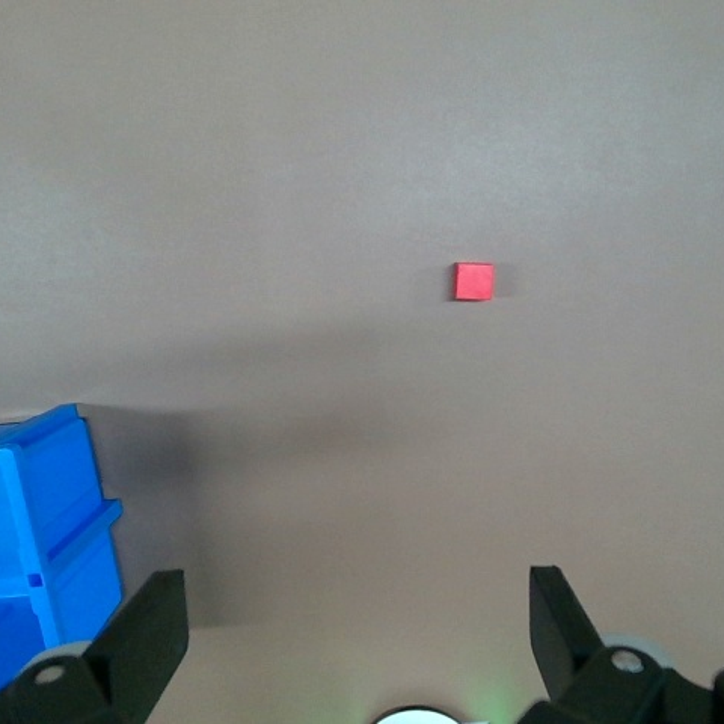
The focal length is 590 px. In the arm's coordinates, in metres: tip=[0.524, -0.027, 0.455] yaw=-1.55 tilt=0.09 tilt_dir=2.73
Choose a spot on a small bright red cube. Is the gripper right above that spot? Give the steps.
Small bright red cube: pixel (475, 275)
Where the gripper would land: (398, 336)
Gap right in the image ≈ 0.078 m
Gap up in the image ≈ 0.063 m
Image right, in the arm's axes = (cos(yaw), sin(yaw)) = (cos(-1.55), sin(-1.55)) = (0.021, -1.000)
Image up, in the arm's axes = (-sin(yaw), cos(yaw)) = (1.000, 0.021)
Move = gap right × image right + gap up × image up = 0.078 × (0.021, -1.000) + 0.063 × (1.000, 0.021) = (0.065, -0.077) m
Target = tip + move = (0.524, -0.027) + (0.065, -0.077) = (0.589, -0.104) m
Length of the move = √(0.065² + (-0.077)²) = 0.101 m
Lined up (within 0.02 m)? 0.101 ≥ 0.02, so no
